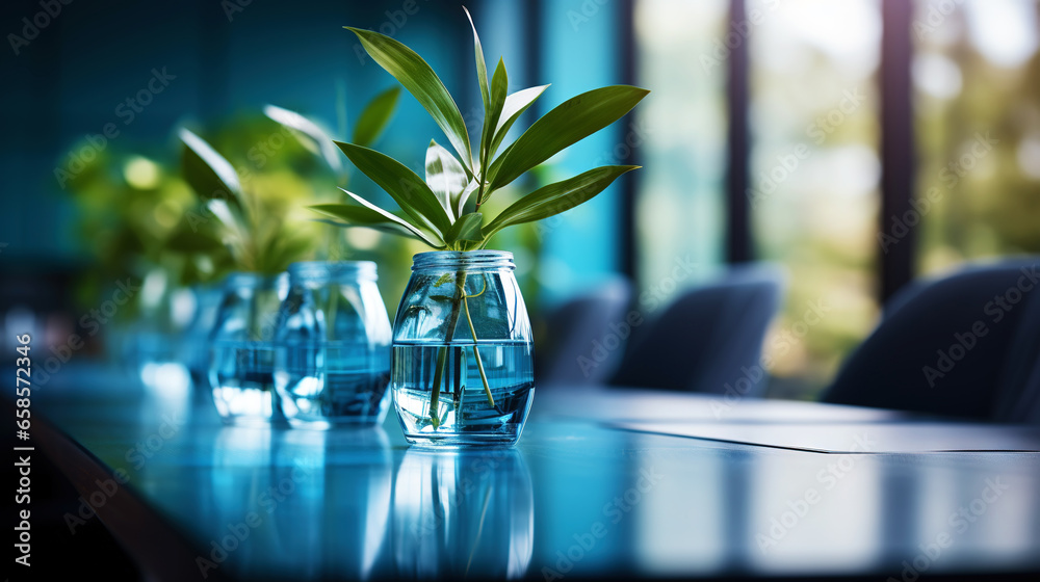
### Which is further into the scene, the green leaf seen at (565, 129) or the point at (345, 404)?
The point at (345, 404).

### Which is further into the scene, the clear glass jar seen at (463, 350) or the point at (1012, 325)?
The point at (1012, 325).

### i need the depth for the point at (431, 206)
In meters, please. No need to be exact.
1.02 m.

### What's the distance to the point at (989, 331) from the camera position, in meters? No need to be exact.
1.41 m.

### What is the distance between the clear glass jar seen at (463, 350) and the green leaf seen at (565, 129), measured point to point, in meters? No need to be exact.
0.16 m.

